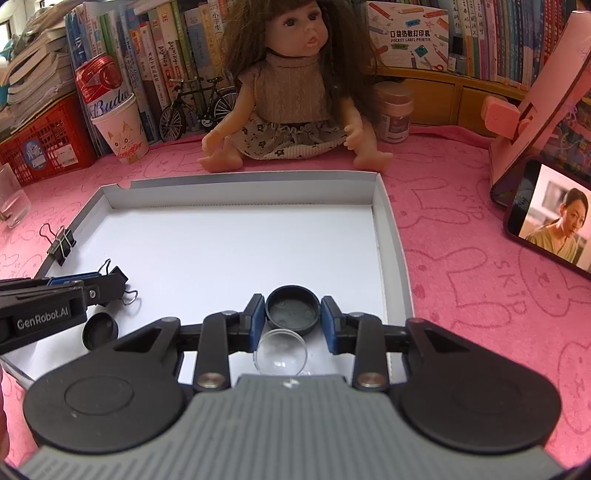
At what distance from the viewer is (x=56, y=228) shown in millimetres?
282

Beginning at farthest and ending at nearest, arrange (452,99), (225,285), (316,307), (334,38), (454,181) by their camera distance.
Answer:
(452,99) → (454,181) → (334,38) → (225,285) → (316,307)

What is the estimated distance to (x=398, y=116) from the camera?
0.304 metres

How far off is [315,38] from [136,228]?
27.0cm

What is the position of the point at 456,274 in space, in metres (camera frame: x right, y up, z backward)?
(0.128, -0.031, -0.186)

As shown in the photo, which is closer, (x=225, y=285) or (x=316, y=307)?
(x=316, y=307)

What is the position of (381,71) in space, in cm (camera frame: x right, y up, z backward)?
(12.0, 21.8, -30.7)

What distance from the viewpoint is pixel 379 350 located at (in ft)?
0.229

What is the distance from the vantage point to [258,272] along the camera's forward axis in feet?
0.672

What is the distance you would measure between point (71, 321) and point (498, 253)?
0.308 meters

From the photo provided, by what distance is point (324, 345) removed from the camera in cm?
15.0

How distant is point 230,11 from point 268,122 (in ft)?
0.488

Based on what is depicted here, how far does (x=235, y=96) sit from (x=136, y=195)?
0.702 ft

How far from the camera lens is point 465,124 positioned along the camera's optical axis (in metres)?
0.334

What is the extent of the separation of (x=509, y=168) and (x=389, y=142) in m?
0.168

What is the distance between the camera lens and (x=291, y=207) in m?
0.252

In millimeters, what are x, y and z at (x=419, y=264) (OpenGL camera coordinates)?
(99, -23, -197)

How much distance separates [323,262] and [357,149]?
0.150 metres

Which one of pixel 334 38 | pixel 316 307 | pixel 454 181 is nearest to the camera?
pixel 316 307

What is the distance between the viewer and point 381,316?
0.168 m

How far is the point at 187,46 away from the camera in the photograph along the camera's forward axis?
0.338 m

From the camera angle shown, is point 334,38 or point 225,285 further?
point 334,38

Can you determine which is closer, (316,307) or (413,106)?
(316,307)
